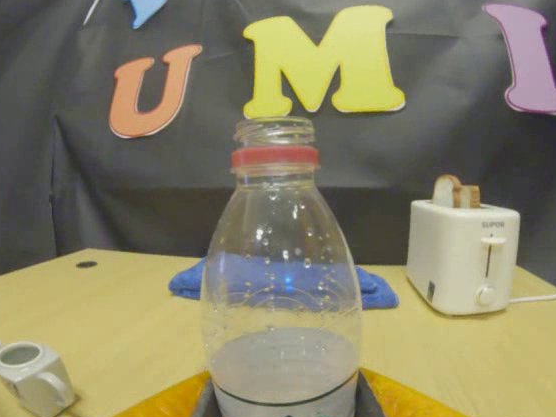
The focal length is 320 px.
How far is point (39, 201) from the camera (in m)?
0.93
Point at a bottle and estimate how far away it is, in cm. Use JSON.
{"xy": [277, 289], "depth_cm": 9.3}
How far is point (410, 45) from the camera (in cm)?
53.9
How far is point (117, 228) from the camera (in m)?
0.87
